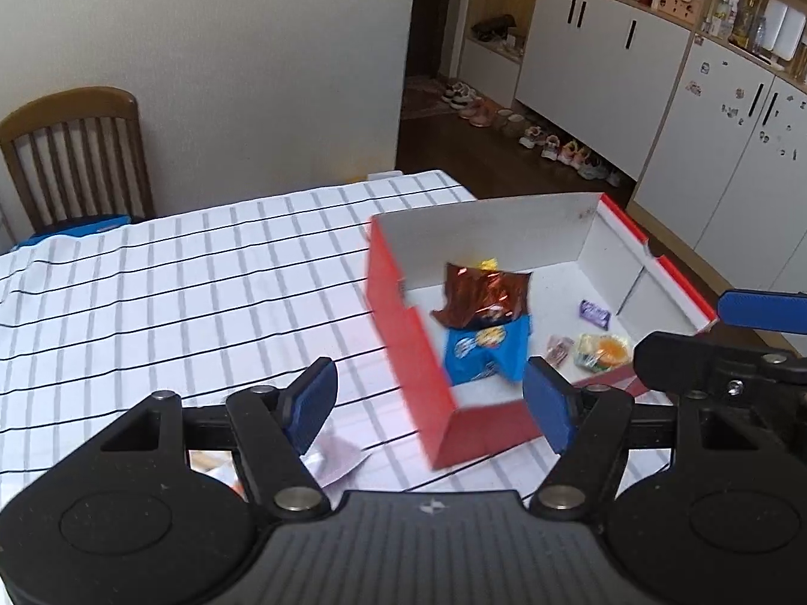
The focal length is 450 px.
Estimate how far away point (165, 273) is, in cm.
45.6
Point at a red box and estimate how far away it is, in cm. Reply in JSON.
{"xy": [577, 241], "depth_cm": 54.3}
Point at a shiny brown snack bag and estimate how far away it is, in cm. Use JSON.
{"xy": [480, 298], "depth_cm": 42.3}
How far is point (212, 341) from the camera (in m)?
0.40
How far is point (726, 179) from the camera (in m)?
1.56
